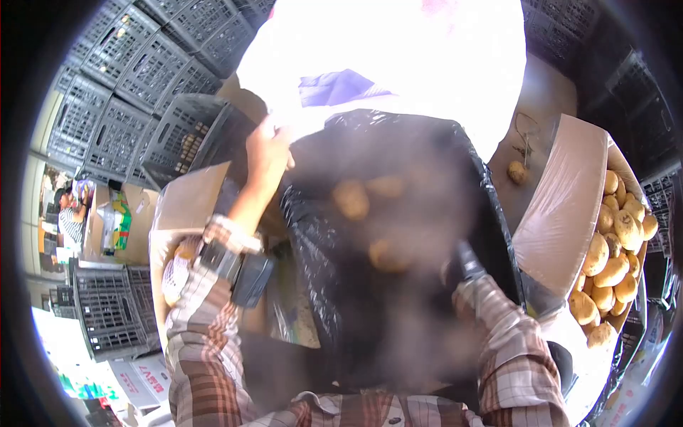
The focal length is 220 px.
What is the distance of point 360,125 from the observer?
40.1cm

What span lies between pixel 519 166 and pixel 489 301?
19.95 inches

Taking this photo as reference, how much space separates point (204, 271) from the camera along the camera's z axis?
0.21m

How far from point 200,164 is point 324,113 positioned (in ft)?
1.24

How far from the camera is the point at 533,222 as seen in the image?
29.9cm

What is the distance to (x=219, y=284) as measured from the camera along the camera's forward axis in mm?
214

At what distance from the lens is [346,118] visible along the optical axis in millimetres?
371

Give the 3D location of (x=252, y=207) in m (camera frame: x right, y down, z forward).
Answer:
(-0.128, -0.024, 0.254)

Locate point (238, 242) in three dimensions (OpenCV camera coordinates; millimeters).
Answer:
(-139, 20, 239)

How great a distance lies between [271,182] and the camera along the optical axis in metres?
0.27

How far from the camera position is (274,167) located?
0.27 meters

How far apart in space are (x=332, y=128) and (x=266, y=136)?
0.16m

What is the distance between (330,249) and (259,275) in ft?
0.73

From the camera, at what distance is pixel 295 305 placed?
0.56m

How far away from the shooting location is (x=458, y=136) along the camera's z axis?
329mm

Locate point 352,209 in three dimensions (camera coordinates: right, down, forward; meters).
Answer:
(-0.003, -0.042, 0.538)
